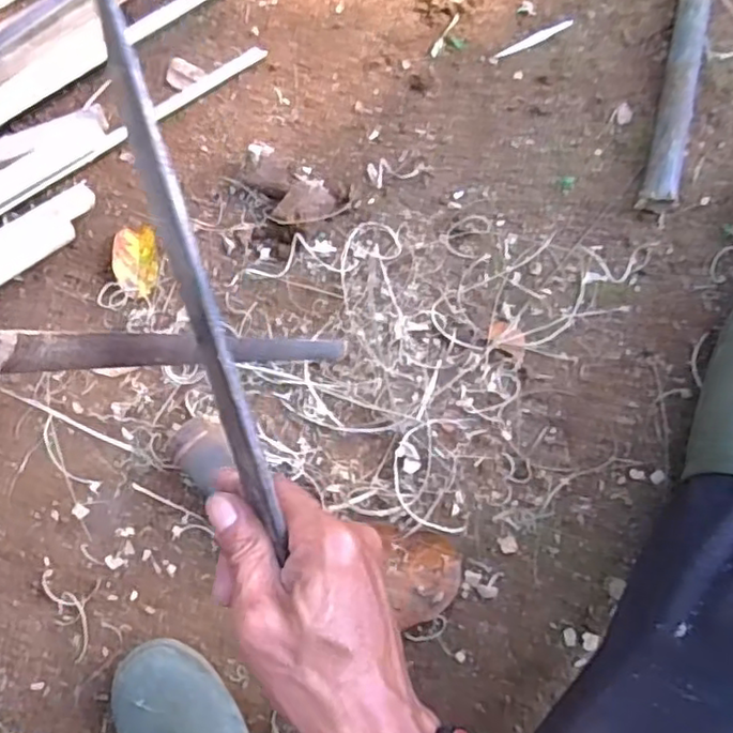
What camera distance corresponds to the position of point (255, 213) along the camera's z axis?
2.322 ft

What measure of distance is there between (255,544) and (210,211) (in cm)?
50.7

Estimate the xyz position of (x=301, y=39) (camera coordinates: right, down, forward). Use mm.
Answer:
(-73, -362, 772)

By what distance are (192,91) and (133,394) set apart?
34.2 cm

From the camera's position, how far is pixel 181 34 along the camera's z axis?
30.19 inches

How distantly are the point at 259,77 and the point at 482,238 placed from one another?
0.308 meters

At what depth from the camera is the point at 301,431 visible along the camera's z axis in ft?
2.129

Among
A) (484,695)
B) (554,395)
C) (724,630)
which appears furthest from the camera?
(554,395)

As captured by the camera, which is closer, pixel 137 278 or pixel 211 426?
pixel 211 426

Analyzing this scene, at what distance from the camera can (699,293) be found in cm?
66.4

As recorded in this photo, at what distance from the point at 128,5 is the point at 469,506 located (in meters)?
0.652

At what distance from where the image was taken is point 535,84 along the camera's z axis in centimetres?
74.6

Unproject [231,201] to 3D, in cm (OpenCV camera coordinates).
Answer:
(-14.2, -17.3, 72.4)

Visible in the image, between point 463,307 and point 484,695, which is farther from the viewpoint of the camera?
point 463,307

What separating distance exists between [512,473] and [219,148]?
452 millimetres

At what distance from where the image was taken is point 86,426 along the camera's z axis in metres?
0.638

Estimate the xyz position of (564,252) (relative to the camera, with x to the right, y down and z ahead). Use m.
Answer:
(0.190, -0.110, 0.683)

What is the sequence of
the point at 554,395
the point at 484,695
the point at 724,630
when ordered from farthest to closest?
the point at 554,395
the point at 484,695
the point at 724,630

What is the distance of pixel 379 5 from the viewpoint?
2.547 feet

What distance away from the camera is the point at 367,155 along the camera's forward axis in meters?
0.733

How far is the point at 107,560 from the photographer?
2.012ft

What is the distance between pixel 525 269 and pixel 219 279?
30.2cm
